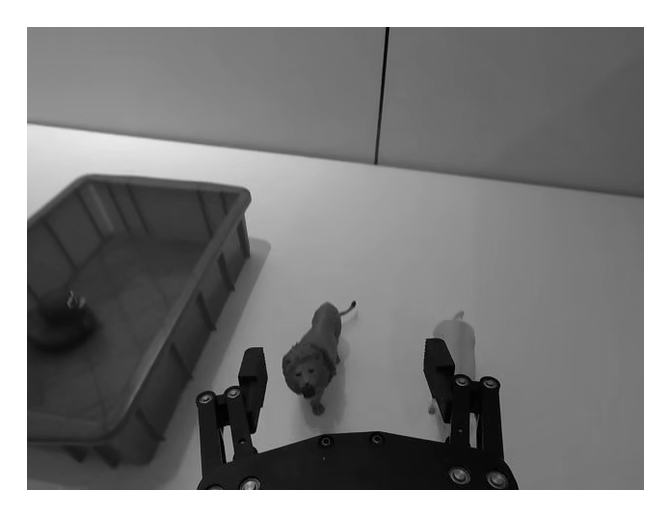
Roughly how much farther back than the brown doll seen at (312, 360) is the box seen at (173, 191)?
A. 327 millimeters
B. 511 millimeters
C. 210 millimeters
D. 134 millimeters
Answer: D
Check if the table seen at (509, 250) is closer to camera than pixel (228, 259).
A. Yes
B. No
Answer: B
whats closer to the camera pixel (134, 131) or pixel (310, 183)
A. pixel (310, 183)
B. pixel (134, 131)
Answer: A
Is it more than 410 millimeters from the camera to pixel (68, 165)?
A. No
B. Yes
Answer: B
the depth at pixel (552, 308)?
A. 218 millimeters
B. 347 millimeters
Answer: B
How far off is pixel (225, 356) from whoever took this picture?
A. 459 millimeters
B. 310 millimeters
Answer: B
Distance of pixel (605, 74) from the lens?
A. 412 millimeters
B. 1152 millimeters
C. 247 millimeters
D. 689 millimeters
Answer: A
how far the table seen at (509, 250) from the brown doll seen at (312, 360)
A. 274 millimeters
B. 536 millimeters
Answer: A
